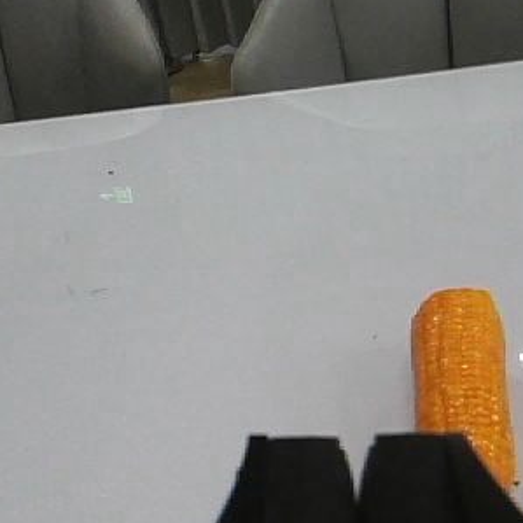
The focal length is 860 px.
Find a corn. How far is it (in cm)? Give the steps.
Location: (464, 376)
Edge pixels: (414, 396), (510, 387)
Span in the image = √((510 − 414)² + (396 − 387)²) = 96 px
Physical span ≈ 4.0 cm
Distance from the camera = focal length × physical span / span in the image = 860 × 4.0 / 96 = 35.8 cm
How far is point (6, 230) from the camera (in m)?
0.669
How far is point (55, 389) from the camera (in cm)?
46.2
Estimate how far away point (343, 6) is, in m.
1.004
